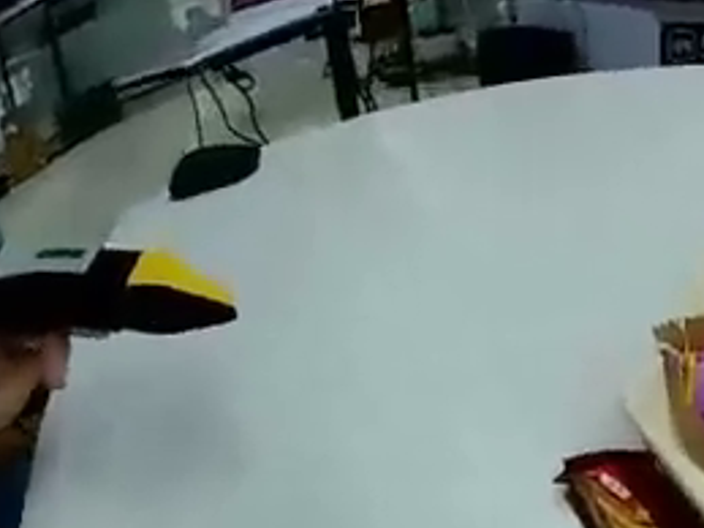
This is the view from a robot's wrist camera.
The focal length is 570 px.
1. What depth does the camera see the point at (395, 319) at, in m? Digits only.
0.285
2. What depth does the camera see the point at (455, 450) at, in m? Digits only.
0.202
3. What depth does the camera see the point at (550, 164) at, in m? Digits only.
0.413
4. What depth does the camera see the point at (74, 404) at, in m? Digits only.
0.313
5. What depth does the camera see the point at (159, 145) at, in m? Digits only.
4.291
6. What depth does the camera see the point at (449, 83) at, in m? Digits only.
3.758
